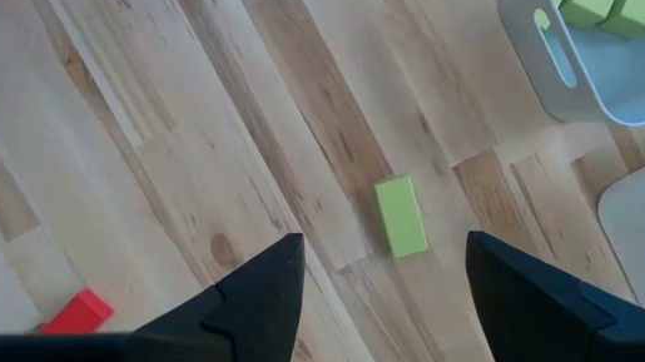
How far should the jaws open to grab the yellow-green block at <401, 217>? Use cm.
That'd be about 3.1 cm.
How long is it, the yellow-green block at <401, 217>? Use cm.
6.1 cm or so.
What's the distance from my viewpoint to the yellow-green block at <401, 217>? Use cm.
Maybe 32.3 cm.
